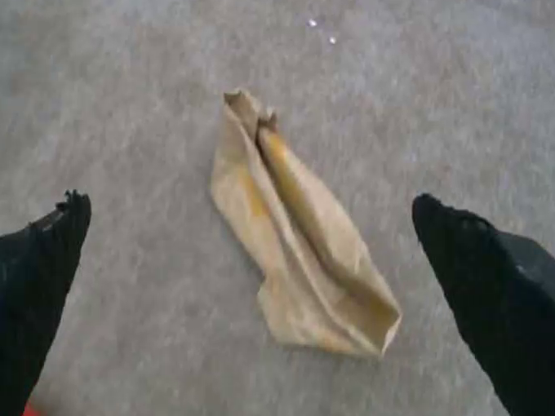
Would the tan bag located at (299, 241) go between two walls 40 mm apart?
Answer: No.
